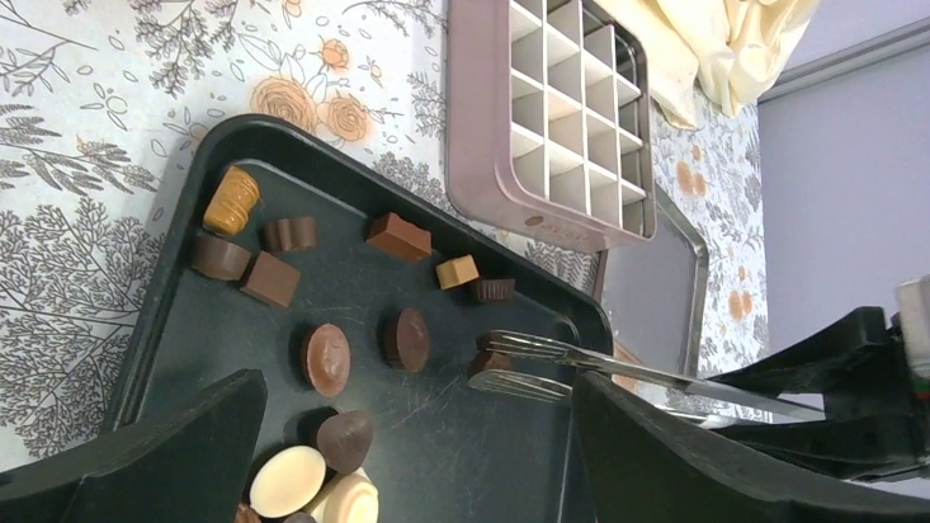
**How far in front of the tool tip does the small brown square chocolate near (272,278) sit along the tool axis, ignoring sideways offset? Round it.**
10 centimetres.

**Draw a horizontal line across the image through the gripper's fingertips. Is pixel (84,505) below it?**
Yes.

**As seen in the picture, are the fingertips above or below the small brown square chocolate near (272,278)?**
Below.

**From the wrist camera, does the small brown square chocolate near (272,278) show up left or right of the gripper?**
Left.

